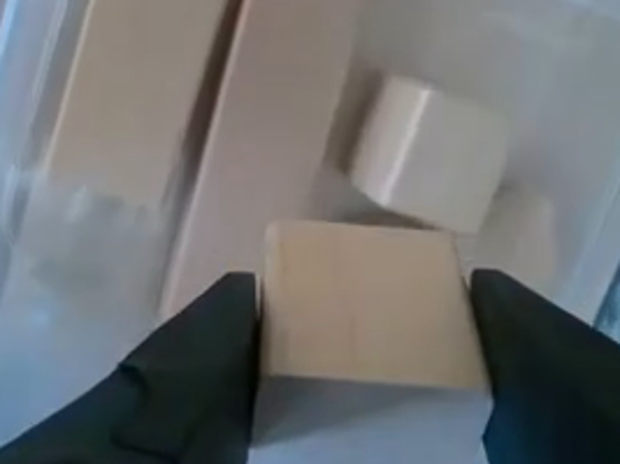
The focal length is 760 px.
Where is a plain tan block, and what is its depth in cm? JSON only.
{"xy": [435, 140], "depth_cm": 18.1}
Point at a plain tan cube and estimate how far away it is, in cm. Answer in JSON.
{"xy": [372, 395], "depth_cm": 9.2}
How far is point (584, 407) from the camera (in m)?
0.071
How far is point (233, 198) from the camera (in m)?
0.190
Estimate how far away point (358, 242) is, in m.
0.110
